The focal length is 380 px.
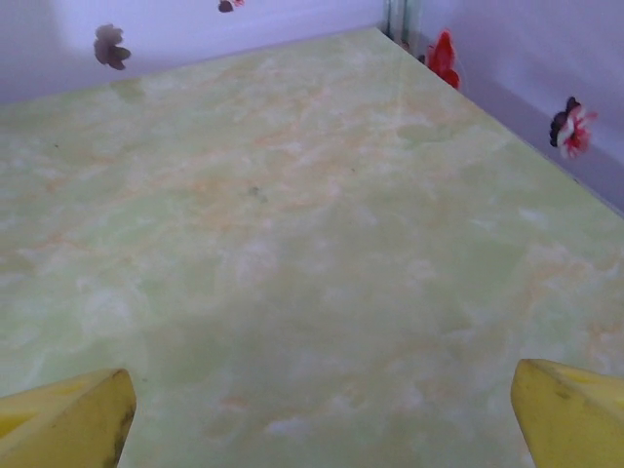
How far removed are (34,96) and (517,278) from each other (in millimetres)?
456

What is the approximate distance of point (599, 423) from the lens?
2.60 inches

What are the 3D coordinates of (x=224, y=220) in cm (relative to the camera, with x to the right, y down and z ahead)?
(-5.5, -0.8, 23.0)

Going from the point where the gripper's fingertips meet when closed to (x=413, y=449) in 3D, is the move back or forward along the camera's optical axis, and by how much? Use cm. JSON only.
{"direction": "forward", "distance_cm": 4.8}

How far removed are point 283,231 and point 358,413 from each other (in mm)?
107

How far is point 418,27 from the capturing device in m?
0.436

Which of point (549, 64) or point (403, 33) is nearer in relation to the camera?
point (549, 64)

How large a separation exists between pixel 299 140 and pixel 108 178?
0.455 ft

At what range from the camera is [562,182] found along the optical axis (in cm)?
23.4

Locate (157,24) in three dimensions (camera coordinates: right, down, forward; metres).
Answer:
(-0.157, -0.210, 0.375)

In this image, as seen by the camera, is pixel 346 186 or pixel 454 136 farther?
pixel 454 136

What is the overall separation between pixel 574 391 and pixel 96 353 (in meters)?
0.186

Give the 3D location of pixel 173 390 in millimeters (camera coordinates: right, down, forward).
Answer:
(-61, 67, 162)

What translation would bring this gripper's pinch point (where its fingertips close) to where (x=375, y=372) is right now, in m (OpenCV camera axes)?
(0.024, 0.022, 0.069)

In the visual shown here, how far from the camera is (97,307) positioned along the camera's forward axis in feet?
0.635

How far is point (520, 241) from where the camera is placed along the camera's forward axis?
20.5 cm

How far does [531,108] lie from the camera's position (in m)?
0.325

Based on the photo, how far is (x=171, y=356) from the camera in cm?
17.3

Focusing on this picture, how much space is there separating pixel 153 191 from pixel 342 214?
129 millimetres

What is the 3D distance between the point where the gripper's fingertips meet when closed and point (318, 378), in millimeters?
73

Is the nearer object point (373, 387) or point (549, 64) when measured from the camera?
point (373, 387)

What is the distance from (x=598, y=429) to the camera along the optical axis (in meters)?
0.066

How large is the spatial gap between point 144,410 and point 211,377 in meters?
0.029

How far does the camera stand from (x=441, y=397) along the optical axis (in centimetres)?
15.3

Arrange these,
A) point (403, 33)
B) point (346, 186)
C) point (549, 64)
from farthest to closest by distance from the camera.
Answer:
point (403, 33) → point (549, 64) → point (346, 186)

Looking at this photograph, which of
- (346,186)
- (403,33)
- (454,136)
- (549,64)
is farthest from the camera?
(403,33)

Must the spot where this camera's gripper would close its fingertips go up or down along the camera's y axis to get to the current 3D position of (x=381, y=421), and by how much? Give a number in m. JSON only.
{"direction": "down", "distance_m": 0.037}
